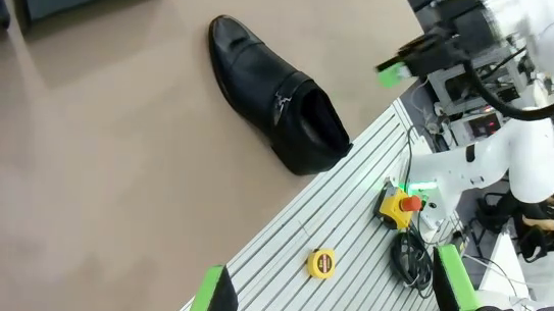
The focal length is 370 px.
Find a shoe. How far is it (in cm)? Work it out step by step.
Location: (272, 95)
Edges: (246, 118), (298, 70)
Size in pixels = sqrt((298 - 246)^2 + (118 - 70)^2) = 71 px
Actual size: about 10.1 cm
Distance = focal length * actual size / size in pixels = 370 * 10.1 / 71 = 52.6 cm
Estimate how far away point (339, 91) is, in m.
0.686
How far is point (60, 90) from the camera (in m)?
0.349
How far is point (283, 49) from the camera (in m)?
0.607
